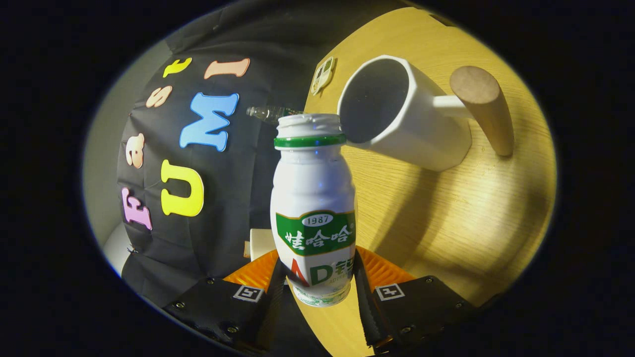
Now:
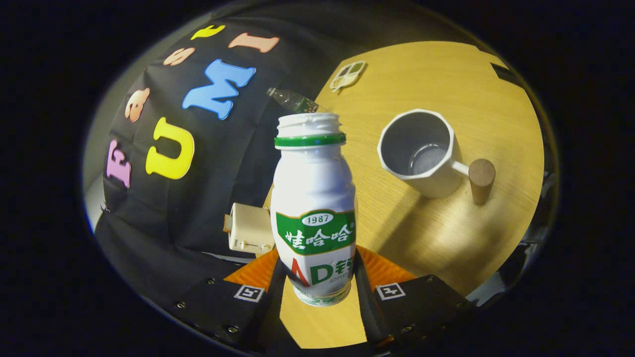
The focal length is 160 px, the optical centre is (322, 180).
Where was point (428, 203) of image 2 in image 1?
[439, 178]
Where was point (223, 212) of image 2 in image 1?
[243, 240]
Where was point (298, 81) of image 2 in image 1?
[282, 95]
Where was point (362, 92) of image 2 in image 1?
[339, 86]
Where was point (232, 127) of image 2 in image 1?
[234, 157]
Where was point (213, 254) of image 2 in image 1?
hidden
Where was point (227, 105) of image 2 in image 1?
[222, 136]
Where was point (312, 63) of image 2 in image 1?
[290, 77]
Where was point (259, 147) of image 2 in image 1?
[265, 172]
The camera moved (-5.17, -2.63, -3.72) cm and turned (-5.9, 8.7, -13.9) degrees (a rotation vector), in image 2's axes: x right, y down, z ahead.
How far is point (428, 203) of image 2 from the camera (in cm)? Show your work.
Same point in image 1: (439, 178)
Lens distortion: too large to triangulate
Depth ≈ 19.1 cm
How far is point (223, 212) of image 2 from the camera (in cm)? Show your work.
Same point in image 1: (243, 240)
Lens distortion: too large to triangulate
Depth ≈ 73.0 cm
